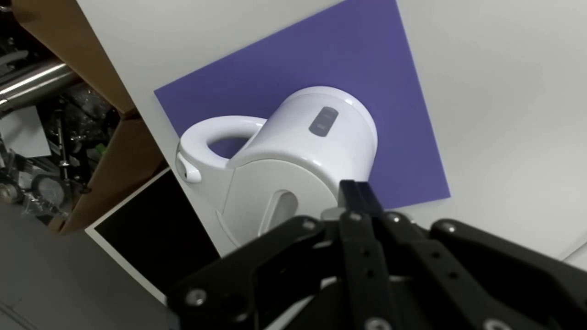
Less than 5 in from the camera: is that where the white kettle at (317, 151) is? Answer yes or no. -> no
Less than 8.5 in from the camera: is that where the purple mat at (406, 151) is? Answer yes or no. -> no
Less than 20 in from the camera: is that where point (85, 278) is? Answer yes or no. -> no
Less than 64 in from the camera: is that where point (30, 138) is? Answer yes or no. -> yes
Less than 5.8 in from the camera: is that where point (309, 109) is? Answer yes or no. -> no
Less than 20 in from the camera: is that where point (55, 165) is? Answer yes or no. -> no
